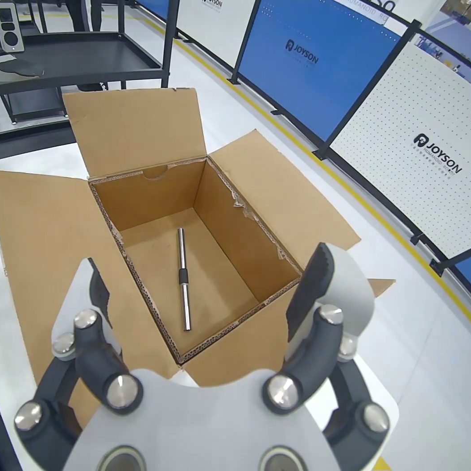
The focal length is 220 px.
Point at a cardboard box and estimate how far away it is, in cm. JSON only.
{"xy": [253, 220], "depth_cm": 38.7}
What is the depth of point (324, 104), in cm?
192.1
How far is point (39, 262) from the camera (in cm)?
21.5
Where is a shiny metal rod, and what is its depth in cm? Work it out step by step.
Pixel: (184, 280)
Opposite edges: (180, 228), (186, 330)
Size in the image = √((186 − 180)² + (330 − 228)²) = 102 px
Actual size ≈ 21.3 cm
Distance = focal length × actual size / size in the image = 220 × 21.3 / 102 = 45.9 cm
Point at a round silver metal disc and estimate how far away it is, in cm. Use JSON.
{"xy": [29, 414], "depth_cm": 6.0}
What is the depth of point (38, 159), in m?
0.53
